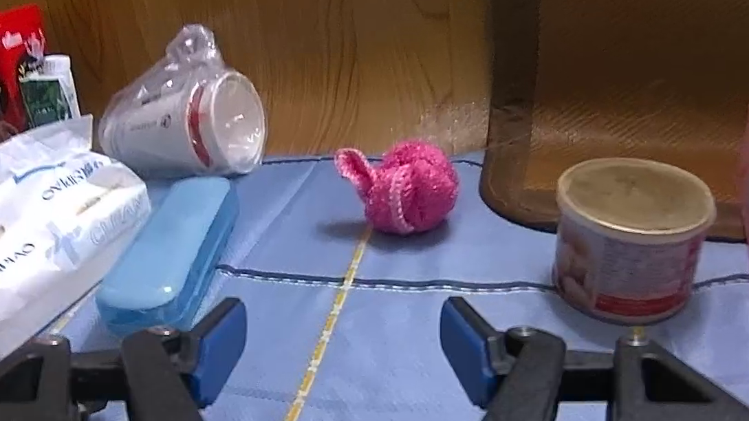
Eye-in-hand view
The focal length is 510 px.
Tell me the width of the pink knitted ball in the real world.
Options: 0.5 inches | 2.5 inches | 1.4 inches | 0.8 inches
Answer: 2.5 inches
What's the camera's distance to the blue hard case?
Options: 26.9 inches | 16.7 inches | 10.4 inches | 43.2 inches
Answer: 10.4 inches
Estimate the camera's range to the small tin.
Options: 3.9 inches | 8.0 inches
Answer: 8.0 inches
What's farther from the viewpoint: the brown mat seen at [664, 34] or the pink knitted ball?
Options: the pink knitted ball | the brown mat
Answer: the brown mat
